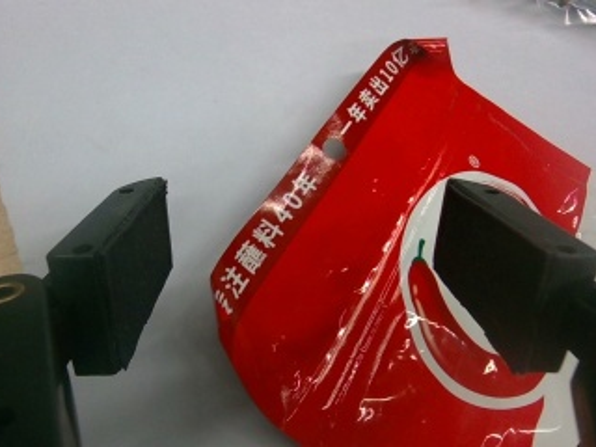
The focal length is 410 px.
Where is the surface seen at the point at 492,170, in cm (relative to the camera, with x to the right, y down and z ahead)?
(7.5, -2.1, 15.9)

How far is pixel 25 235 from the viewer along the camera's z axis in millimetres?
111

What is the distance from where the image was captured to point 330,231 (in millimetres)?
120

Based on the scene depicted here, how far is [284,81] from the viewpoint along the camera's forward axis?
0.538 feet

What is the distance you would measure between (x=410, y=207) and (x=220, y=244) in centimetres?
6.4

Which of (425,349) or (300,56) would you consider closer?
(425,349)

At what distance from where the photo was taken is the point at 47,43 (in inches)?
5.67

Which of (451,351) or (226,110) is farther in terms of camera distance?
(226,110)

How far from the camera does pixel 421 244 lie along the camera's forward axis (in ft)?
0.433

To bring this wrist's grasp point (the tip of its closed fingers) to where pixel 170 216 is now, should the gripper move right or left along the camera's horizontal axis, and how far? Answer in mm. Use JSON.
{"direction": "left", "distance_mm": 39}

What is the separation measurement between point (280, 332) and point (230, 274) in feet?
0.063

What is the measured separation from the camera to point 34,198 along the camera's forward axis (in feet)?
0.382

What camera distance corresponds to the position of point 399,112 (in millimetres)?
150

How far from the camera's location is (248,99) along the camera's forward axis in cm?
15.4

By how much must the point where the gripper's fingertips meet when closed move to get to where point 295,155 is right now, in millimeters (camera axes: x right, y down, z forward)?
(-1, -20, 39)

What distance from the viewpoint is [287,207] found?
0.118 metres

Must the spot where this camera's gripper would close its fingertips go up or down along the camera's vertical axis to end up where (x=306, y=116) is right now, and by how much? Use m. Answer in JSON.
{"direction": "up", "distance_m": 0.037}

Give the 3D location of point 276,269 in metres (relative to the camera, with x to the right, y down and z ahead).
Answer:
(-0.006, 0.012, 0.109)

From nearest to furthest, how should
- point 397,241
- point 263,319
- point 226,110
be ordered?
point 263,319 < point 397,241 < point 226,110

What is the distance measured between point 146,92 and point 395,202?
97 millimetres

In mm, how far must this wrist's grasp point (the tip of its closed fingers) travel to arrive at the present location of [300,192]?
15

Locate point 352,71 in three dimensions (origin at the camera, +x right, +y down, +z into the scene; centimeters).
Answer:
(2.4, -6.6, 17.6)

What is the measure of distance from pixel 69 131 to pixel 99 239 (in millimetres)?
77

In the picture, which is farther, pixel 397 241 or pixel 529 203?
pixel 529 203

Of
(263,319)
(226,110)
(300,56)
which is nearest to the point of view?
(263,319)

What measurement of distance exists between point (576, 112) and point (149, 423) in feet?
0.739

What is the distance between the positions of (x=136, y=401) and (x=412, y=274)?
85 mm
